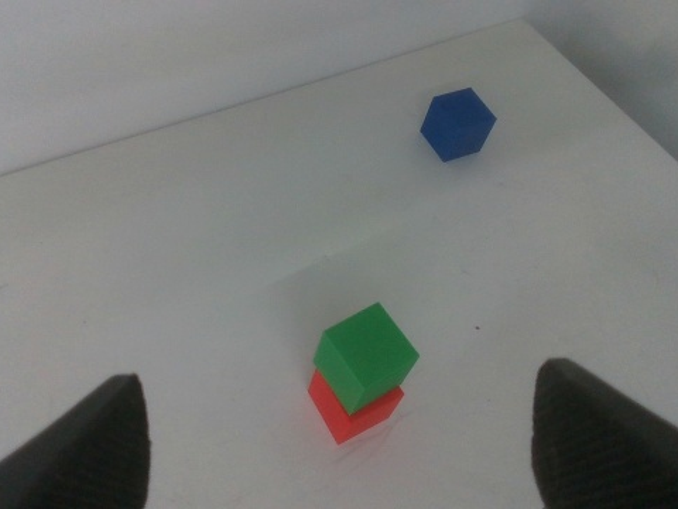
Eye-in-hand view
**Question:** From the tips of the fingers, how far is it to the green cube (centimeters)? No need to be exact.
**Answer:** 31 cm

